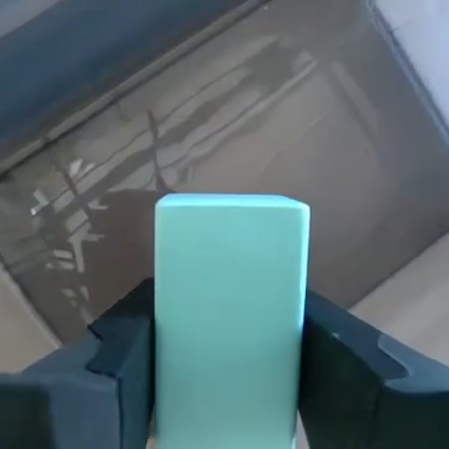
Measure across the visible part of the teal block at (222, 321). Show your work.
Actual size ≈ 2.8 cm
Endpoints: (156, 321), (302, 321)
Size in pixels = 302 - 156 = 146 px
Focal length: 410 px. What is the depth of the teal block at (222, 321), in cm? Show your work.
Depth = focal length * actual size / size in pixels = 410 * 2.8 / 146 = 7.9 cm
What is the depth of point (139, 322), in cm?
7.7
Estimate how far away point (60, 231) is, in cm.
14.6
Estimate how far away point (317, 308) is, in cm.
8.4
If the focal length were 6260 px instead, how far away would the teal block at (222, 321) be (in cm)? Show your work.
Depth = focal length * actual size / size in pixels = 6260 * 2.8 / 146 = 120.1 cm
